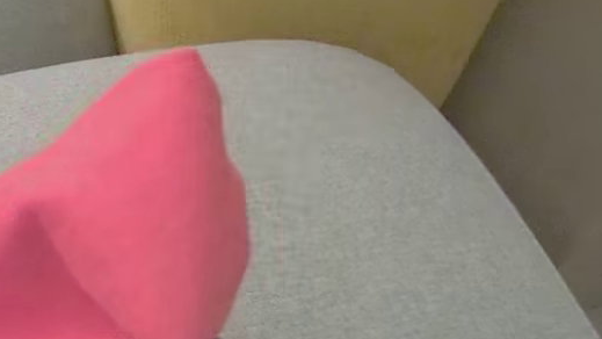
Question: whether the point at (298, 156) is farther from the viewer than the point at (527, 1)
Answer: Nope

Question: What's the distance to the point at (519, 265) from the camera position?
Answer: 28.3 cm

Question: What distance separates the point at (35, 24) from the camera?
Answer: 44.7 cm

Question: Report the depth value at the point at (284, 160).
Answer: 29.5 cm

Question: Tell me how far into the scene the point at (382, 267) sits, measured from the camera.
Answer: 25.8 cm

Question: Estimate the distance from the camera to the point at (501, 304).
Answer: 26.2 cm

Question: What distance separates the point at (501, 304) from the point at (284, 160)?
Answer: 11.8 cm

